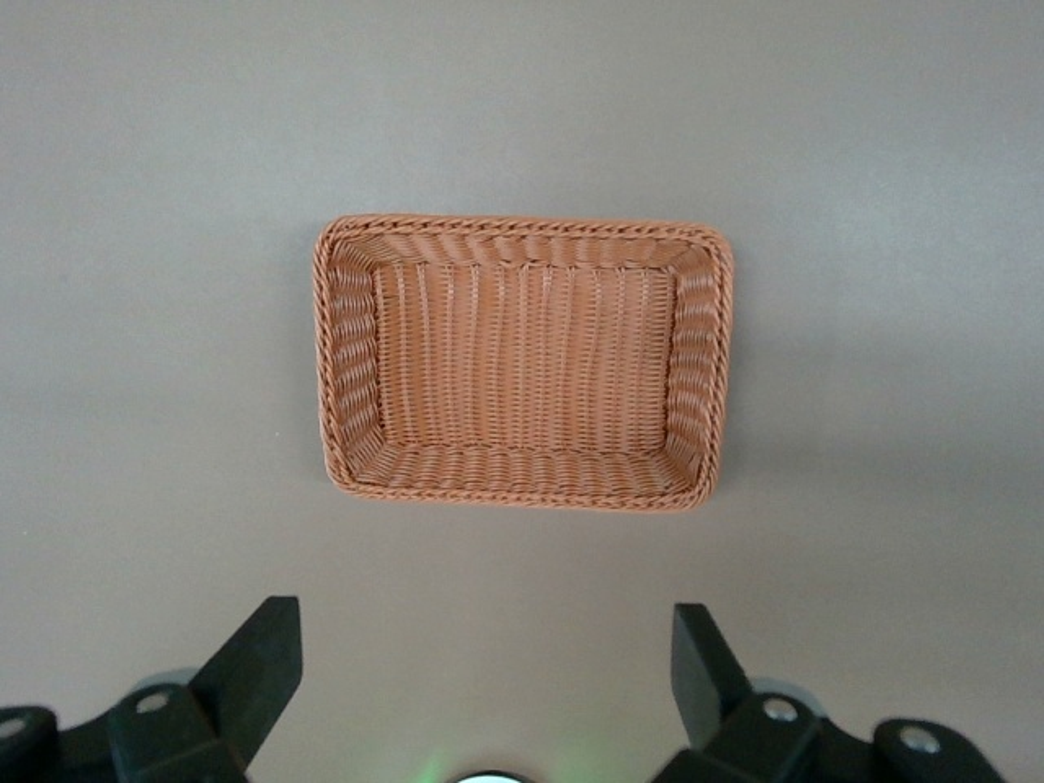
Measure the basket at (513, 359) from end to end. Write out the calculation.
Physical size ≈ 34.2 cm
Edge pixels: (319, 355), (727, 368)
Size in pixels = √((727 - 319)² + (368 - 355)²) = 408 px
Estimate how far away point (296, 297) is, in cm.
58.8
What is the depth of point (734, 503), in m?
0.613
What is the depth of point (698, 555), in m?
0.625
